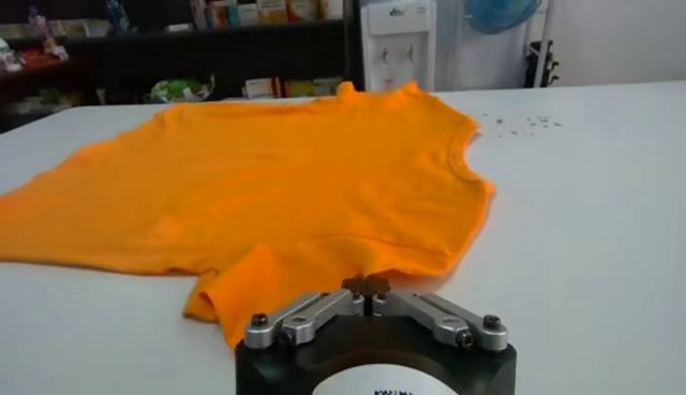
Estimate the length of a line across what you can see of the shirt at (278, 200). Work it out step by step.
Physical span ≈ 43.7 cm
Opposite edges: (82, 267), (476, 134)
Apparent span = √((476 - 82)² + (267 - 134)²) = 416 px
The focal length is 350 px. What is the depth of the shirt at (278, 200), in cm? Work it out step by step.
Distance from the camera = focal length × physical span / apparent span = 350 × 43.7 / 416 = 36.8 cm
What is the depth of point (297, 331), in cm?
14.1
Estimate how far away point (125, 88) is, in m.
2.063
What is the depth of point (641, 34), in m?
1.625
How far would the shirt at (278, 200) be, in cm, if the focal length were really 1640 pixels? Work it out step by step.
Distance from the camera = focal length × physical span / apparent span = 1640 × 43.7 / 416 = 172.3 cm
